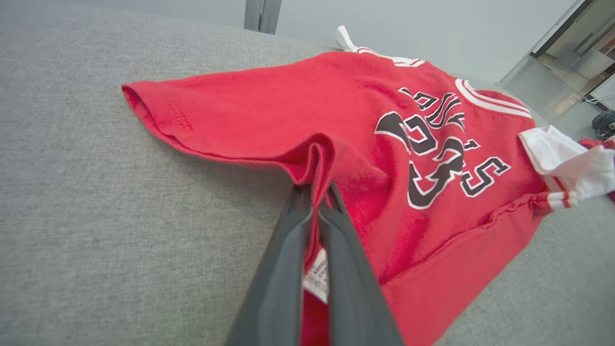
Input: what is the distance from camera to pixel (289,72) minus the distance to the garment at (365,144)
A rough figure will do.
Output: 3 centimetres
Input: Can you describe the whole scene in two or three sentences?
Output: A red piece of clothing with white trim and black-and-white lettering lies on a grey fabric-like surface. Two dark gripper fingers reach in from the bottom of the view and are at a fold of the cloth. Part of a room with a light floor shows in the upper right corner.
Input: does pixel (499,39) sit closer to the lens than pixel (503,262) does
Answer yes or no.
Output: No
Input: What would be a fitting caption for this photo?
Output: A robot gripper handles a red jersey-style garment on a grey surface.
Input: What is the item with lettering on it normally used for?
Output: It is normally worn as clothing.
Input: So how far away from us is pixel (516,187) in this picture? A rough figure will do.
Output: 21 centimetres
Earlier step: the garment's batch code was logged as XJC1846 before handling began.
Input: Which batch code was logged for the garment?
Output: XJC1846
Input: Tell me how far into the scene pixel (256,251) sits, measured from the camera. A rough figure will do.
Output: 12 centimetres
